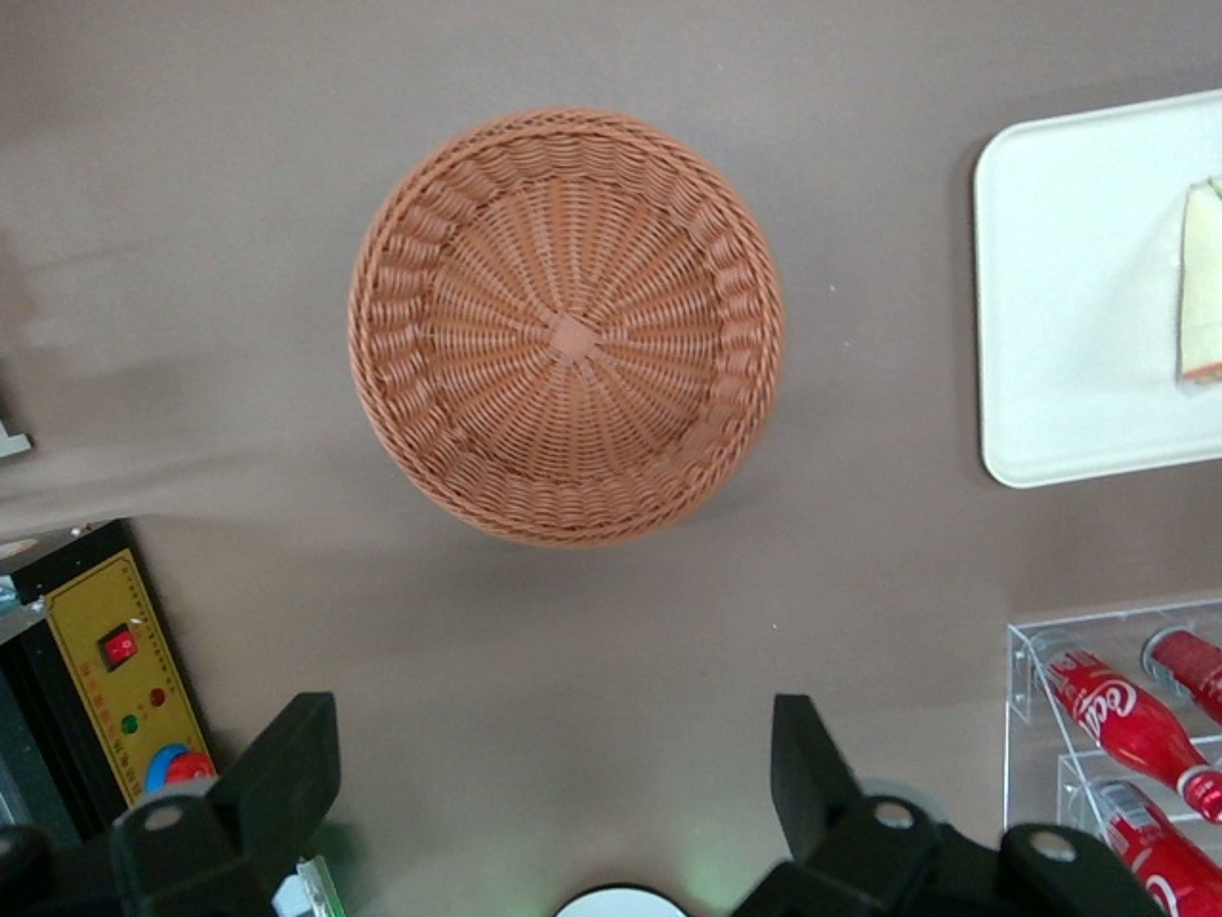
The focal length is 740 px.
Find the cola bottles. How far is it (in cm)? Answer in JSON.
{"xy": [1119, 709], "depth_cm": 51.9}
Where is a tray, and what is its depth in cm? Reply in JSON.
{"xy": [1070, 308], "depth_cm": 54.9}
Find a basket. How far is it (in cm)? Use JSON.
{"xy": [566, 327], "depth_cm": 53.6}
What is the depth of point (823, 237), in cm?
53.6
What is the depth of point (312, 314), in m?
0.547
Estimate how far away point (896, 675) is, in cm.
62.9
